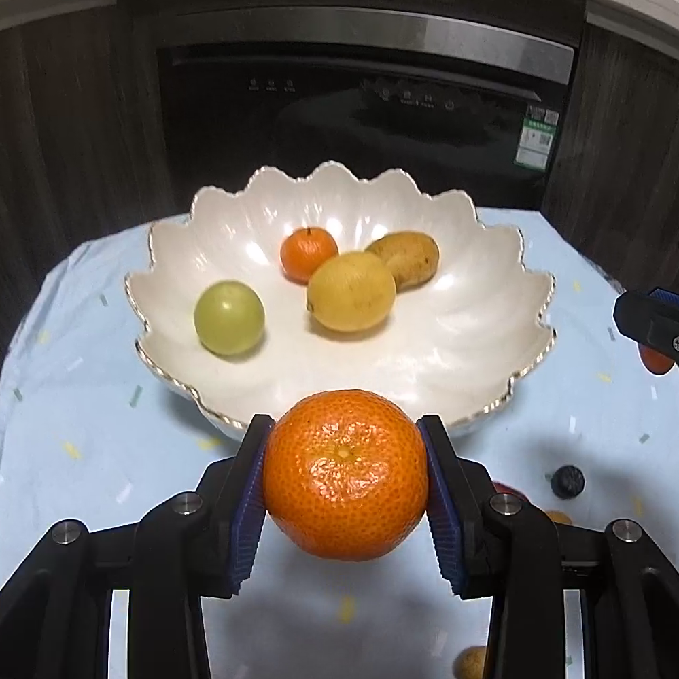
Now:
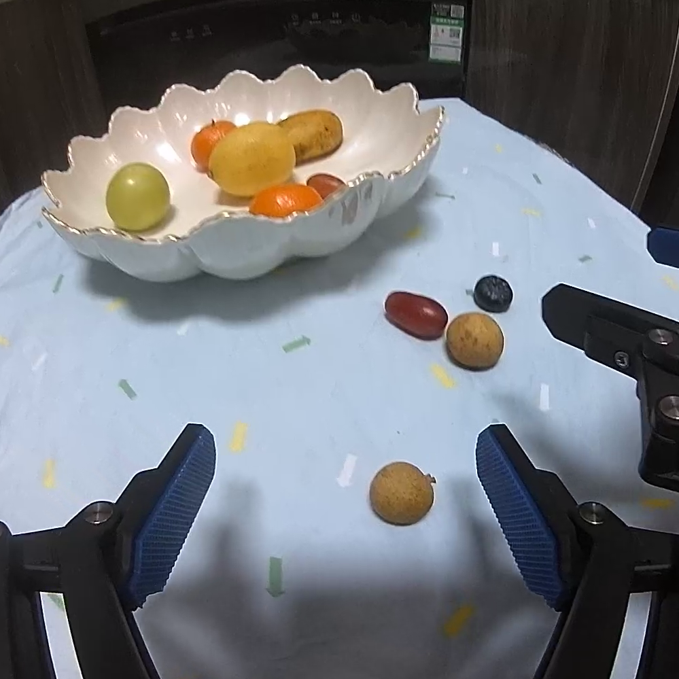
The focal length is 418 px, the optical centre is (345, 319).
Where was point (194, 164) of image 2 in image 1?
[283, 270]
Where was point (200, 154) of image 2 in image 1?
[291, 263]
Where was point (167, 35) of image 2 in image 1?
[245, 81]
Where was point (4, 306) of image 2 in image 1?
[71, 407]
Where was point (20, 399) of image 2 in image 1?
hidden
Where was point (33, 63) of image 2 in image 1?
[97, 84]
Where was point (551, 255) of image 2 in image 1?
[617, 431]
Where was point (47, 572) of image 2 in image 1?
on the gripper
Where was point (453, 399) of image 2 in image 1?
hidden
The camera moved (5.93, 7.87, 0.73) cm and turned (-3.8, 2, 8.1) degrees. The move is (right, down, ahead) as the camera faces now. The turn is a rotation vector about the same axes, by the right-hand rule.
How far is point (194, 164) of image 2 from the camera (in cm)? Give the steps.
Same point in image 1: (283, 270)
Lens distortion: too large to triangulate
Estimated depth ≈ 33.3 cm
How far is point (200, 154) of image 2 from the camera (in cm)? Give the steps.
Same point in image 1: (291, 263)
Lens distortion: too large to triangulate
Estimated depth ≈ 31.4 cm
